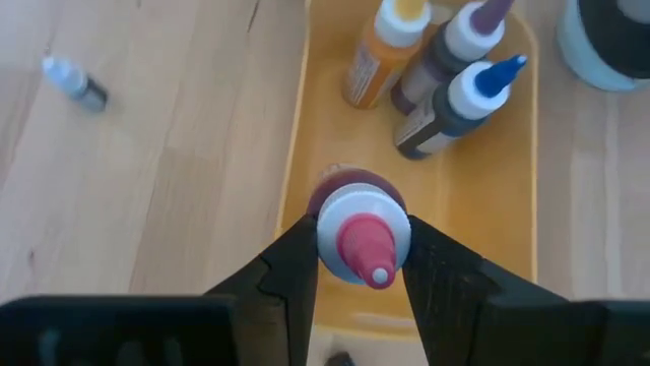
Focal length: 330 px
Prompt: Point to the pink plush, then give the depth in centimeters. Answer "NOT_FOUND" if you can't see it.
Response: NOT_FOUND

Prompt: From this photo, how wide is the red-tipped plastic bottle (centimeters)? Leave out the unit. Answer "NOT_FOUND" if you can't see it.
Response: 2.6

Prompt: How far into the scene is the pale wooden plank worktop at (152, 153), counting from the camera (centimeters)? Leave out the unit. Answer "NOT_FOUND" if you can't see it.
Response: 23.8

